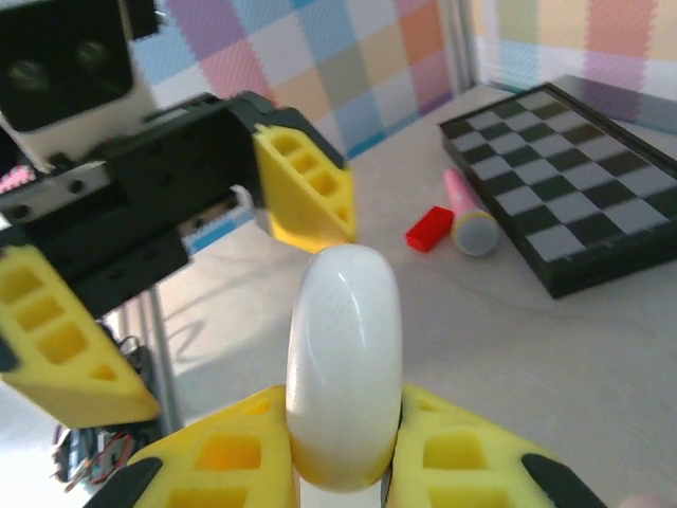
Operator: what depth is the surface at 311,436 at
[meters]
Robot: 0.068 meters
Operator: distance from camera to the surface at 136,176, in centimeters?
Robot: 16.3 centimeters
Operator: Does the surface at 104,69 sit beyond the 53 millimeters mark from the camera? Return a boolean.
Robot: true
